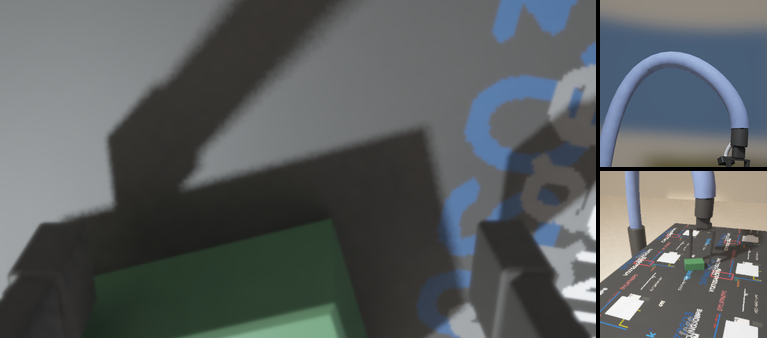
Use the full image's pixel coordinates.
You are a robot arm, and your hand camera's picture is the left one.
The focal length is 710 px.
Operator: What's the distance to the surface at [74, 169] from the camera position?
Robot: 120 mm.
Operator: What's the distance to the surface at [234, 173] from the camera position?
Robot: 120 mm.
Operator: What's the distance to the surface at [298, 189] from the camera position?
Robot: 120 mm.
Operator: What's the distance to the surface at [151, 133] from the camera position?
Robot: 117 mm.
Operator: What's the distance to the surface at [396, 46] from the camera position?
Robot: 110 mm.
